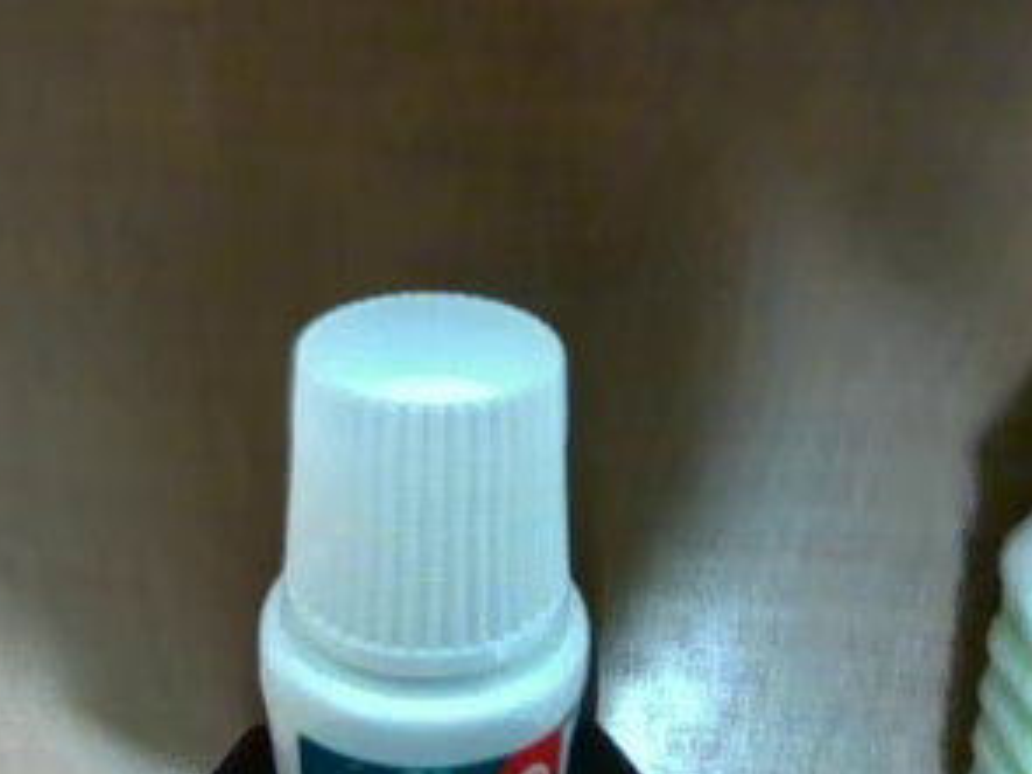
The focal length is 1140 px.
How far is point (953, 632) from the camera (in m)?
0.089
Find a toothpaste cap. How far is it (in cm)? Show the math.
Location: (428, 534)
Opposite edges: (428, 295), (428, 674)
Apparent span = 674 − 295 = 379 px
Real span ≈ 2.4 cm
Depth = focal length × real span / apparent span = 1140 × 2.4 / 379 = 7.2 cm
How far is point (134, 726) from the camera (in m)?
0.095
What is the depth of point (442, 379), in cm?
6.8
